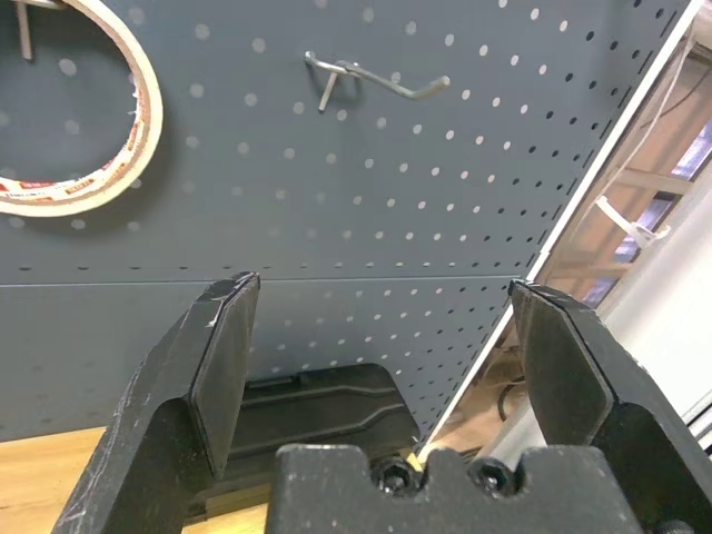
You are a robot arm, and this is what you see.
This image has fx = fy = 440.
<question>I'd like the distance from the camera to the spot at (462, 340). Answer in cm.</question>
<answer>40.4 cm</answer>
<question>Is it the spot at (376, 389) or the spot at (204, 258) that's closer to the camera?</question>
<answer>The spot at (204, 258)</answer>
<question>Measure how much further back the spot at (605, 77) is relative to the spot at (48, 274). Answer in cm.</question>
<answer>7.6 cm</answer>
<question>Which one is closer to the lens, the spot at (523, 300) or the spot at (522, 170), in this image?</question>
<answer>The spot at (523, 300)</answer>
<question>Based on this photo, what's the distance between the spot at (462, 340) and the spot at (48, 274), in cm?</question>
<answer>32.1 cm</answer>
<question>How far from the spot at (204, 258) is the spot at (523, 300), in cm?</question>
<answer>19.1 cm</answer>
